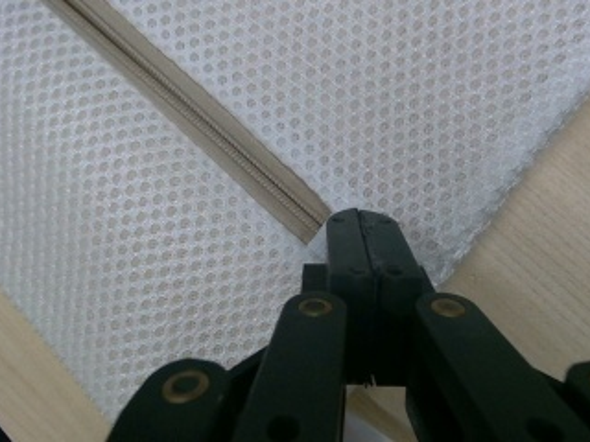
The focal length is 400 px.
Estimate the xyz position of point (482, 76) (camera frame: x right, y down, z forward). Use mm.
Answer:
(52, -40, 108)

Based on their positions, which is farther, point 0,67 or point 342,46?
point 0,67

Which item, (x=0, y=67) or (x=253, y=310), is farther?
(x=0, y=67)

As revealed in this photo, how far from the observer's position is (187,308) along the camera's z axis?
12.1cm

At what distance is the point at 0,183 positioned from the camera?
136 mm

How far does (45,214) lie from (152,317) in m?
0.049

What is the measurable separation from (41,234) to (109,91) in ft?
0.165

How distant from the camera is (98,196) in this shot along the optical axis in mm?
129

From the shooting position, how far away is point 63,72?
0.134m

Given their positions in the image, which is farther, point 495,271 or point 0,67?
point 0,67

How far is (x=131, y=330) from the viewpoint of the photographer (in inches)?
4.87

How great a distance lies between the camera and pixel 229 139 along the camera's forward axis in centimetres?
12.1

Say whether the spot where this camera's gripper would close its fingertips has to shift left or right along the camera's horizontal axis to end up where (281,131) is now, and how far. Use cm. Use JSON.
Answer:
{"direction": "left", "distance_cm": 2.1}

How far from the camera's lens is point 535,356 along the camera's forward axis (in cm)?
10.1

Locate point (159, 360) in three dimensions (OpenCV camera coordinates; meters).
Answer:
(-0.037, 0.038, 0.112)

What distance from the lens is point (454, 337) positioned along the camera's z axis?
0.059 m

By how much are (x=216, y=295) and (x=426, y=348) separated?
72mm

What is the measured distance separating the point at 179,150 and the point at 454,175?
81mm

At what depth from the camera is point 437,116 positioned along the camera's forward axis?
110 millimetres

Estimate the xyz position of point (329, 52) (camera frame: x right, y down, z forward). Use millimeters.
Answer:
(10, -50, 118)

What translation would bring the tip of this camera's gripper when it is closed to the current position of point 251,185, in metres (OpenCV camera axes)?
(-0.030, -0.017, 0.008)

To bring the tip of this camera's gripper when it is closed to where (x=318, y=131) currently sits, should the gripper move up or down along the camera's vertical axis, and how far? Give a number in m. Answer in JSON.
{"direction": "up", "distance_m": 0.032}

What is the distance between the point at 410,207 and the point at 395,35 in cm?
5.1

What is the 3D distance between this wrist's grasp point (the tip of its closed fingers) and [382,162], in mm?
24

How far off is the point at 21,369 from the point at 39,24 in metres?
0.111
